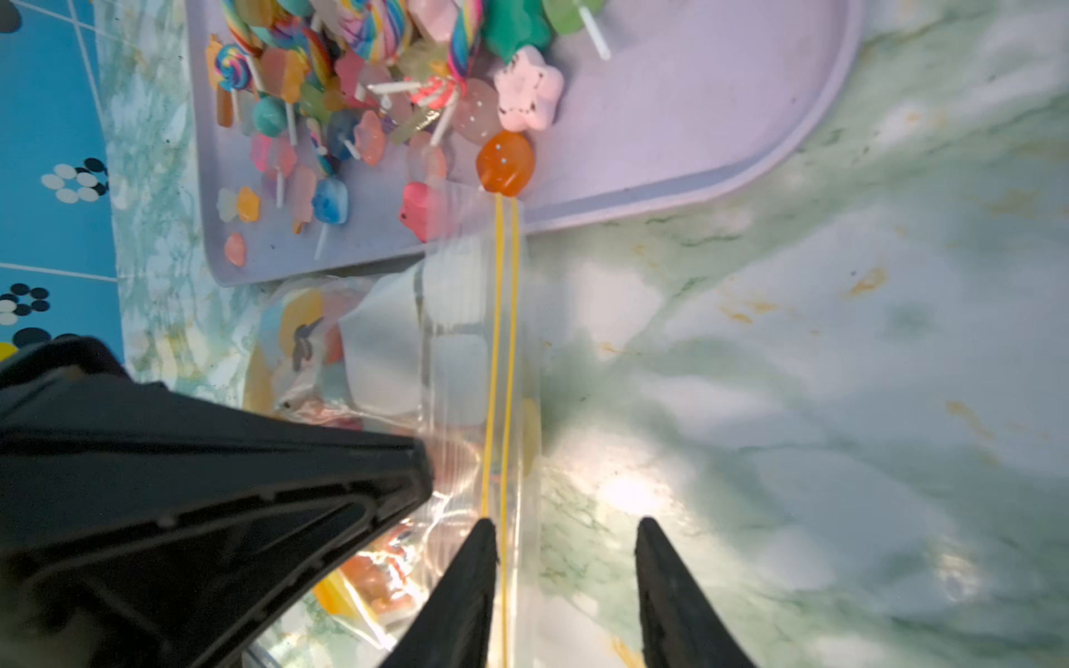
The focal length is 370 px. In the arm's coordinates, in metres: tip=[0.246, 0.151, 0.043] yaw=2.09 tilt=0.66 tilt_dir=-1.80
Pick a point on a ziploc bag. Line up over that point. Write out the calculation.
Ziploc bag: at (406, 353)
Where the gripper would land: (611, 482)
Offset right in the picture ≈ -0.057 m
Offset up in the picture ≈ 0.042 m
Picture right, in the arm's axes = (cos(yaw), sin(yaw)) = (cos(2.09), sin(2.09)) = (-0.496, 0.868)
Picture up, in the arm's axes = (-sin(yaw), cos(yaw)) = (-0.868, -0.496)
Move = offset right × picture right + offset up × picture up = -0.057 × (-0.496, 0.868) + 0.042 × (-0.868, -0.496) = (-0.008, -0.070) m
New position = tip + move = (0.246, 0.151) + (-0.008, -0.070) = (0.238, 0.081) m
Distance to move = √((-0.008)² + (-0.070)²) = 0.070 m
Lined up before the move (within 0.02 m)? 0.070 ≥ 0.02, so no
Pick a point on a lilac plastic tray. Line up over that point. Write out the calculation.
Lilac plastic tray: at (718, 84)
Where the gripper would land: (611, 482)
Offset right in the picture ≈ 0.031 m
Offset up in the picture ≈ 0.113 m
Picture right, in the arm's axes = (cos(yaw), sin(yaw)) = (cos(2.09), sin(2.09)) = (-0.496, 0.868)
Picture up, in the arm's axes = (-sin(yaw), cos(yaw)) = (-0.868, -0.496)
Move = offset right × picture right + offset up × picture up = 0.031 × (-0.496, 0.868) + 0.113 × (-0.868, -0.496) = (-0.113, -0.029) m
New position = tip + move = (0.246, 0.151) + (-0.113, -0.029) = (0.133, 0.122) m
Distance to move = √((-0.113)² + (-0.029)²) = 0.117 m
Lined up before the move (within 0.02 m)? 0.117 ≥ 0.02, so no
